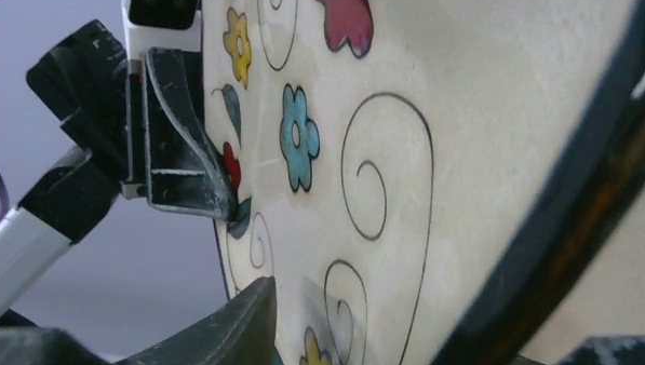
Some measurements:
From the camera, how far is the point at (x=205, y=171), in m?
approx. 0.259 m
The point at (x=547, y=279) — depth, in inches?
approx. 2.4 in
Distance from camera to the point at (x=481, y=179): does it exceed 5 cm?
yes
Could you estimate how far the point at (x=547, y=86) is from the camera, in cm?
approx. 6.0 cm
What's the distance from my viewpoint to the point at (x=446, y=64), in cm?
approx. 8.0 cm
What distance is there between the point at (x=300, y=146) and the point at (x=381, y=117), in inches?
approx. 2.2 in
